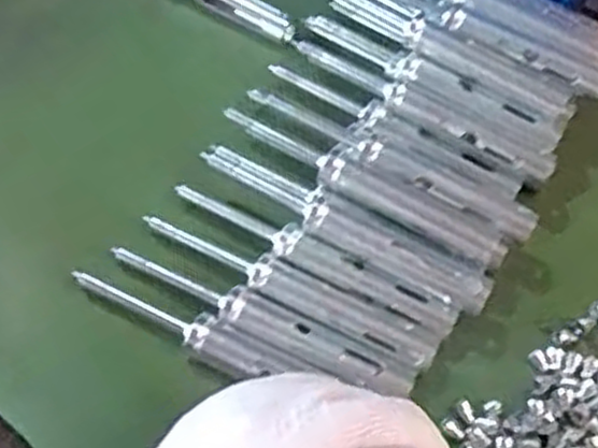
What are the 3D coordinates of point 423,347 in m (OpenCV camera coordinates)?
(0.054, 0.053, 0.358)

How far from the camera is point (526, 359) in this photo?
1.198 ft

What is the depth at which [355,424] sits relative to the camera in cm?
25.3

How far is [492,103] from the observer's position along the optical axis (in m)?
0.40

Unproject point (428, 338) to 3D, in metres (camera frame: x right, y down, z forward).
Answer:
(0.057, 0.049, 0.360)

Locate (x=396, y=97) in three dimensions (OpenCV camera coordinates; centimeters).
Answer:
(5.0, -6.5, 40.6)

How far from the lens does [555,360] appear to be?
364 millimetres

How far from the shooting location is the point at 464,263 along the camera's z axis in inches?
14.56

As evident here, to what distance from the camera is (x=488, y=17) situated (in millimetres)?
416

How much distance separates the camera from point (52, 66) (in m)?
0.49

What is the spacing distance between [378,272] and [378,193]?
37 millimetres

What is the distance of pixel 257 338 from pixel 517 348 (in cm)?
11.7

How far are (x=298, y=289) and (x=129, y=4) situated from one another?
0.22m

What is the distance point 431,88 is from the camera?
0.41m

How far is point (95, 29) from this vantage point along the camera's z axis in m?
0.48
